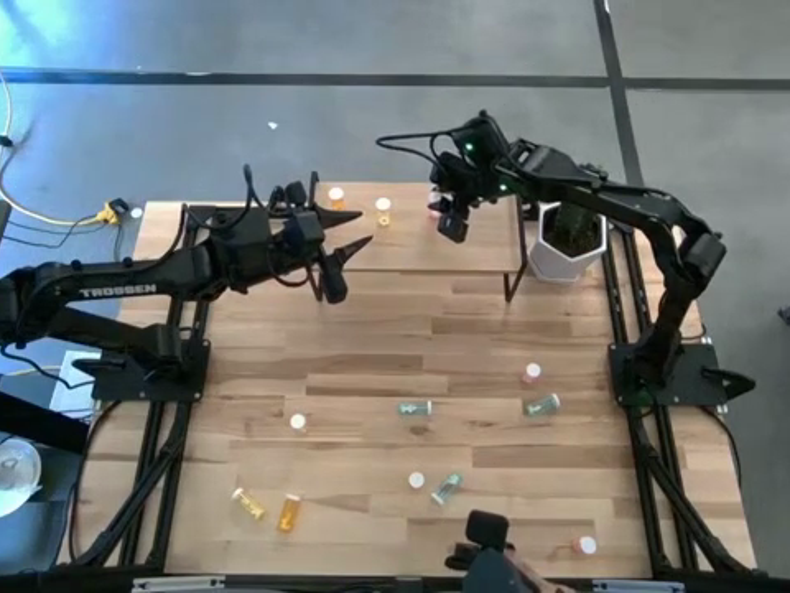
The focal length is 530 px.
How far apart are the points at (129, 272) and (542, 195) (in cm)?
59.1
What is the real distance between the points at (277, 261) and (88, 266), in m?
0.24
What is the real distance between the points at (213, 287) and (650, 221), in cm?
59.6
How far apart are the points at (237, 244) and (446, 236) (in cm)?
37.1
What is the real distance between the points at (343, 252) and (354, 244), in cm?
2.7
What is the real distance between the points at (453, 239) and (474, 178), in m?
0.11
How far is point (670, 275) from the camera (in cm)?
71.5
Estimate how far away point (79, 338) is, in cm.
78.0
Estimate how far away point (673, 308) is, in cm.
79.5
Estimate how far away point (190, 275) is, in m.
0.72
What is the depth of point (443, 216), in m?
0.89
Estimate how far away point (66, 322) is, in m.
0.75
